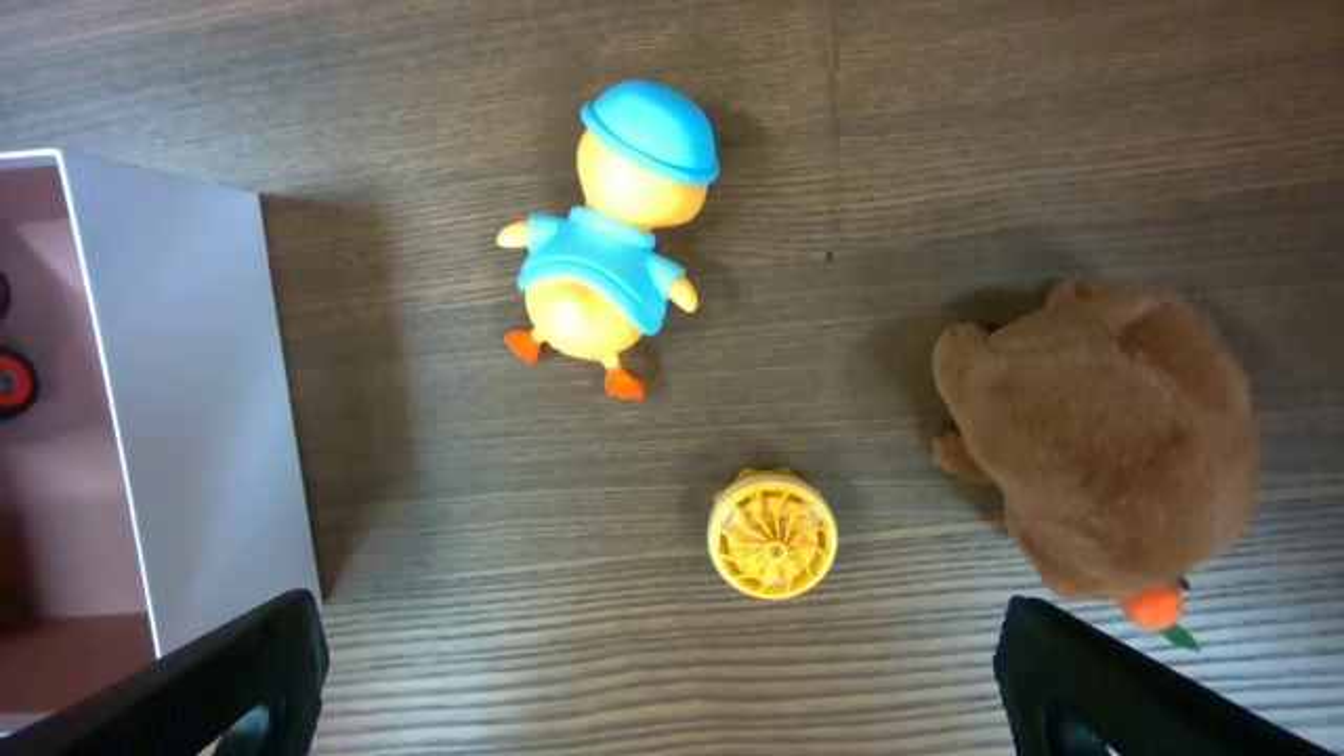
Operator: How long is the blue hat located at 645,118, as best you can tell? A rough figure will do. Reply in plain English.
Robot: From one end to the other, the blue hat located at 645,118 is roughly 4 cm.
